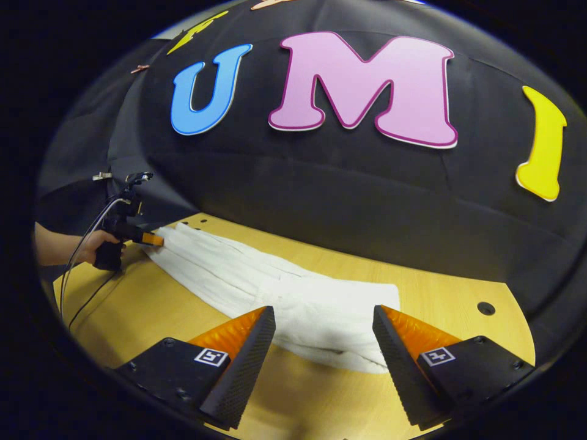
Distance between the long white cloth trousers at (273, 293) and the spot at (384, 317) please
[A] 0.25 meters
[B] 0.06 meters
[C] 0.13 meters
[A] 0.25 meters
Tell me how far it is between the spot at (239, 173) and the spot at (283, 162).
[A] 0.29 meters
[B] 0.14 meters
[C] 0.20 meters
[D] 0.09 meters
[B] 0.14 meters
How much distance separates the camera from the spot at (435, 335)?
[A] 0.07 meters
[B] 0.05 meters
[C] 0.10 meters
[A] 0.07 meters
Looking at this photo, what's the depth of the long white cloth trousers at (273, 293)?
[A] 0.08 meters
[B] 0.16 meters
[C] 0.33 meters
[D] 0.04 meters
[C] 0.33 meters
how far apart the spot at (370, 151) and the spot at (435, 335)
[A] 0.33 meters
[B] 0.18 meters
[A] 0.33 meters
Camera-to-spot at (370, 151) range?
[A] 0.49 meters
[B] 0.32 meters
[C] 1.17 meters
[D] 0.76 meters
[B] 0.32 meters
